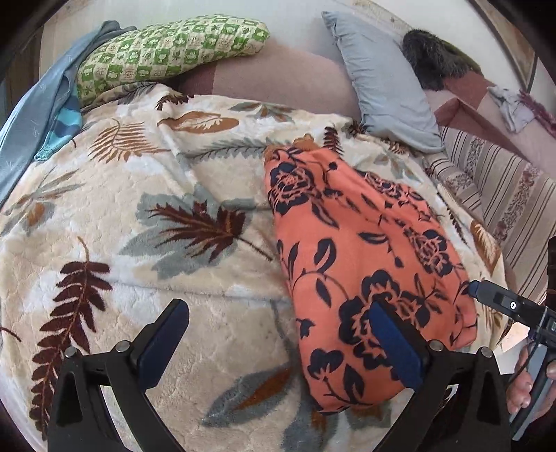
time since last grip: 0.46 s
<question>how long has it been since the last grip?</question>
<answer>0.46 s</answer>
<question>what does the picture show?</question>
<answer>a bed with a cream leaf-print cover, an orange cloth with dark prints spread on top, several pillows around the far side, and black gripper fingers in front.</answer>
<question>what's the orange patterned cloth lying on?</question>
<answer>the leaf-print bed cover</answer>
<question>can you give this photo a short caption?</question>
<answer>black gripper fingers reaching over a bed with a crumpled orange cloth on it.</answer>
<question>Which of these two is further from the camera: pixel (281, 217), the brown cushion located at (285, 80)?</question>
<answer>brown cushion located at (285, 80)</answer>
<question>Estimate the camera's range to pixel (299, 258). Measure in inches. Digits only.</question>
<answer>6.4</answer>
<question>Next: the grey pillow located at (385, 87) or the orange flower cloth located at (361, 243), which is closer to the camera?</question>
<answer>orange flower cloth</answer>
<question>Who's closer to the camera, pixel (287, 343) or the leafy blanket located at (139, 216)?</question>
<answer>pixel (287, 343)</answer>
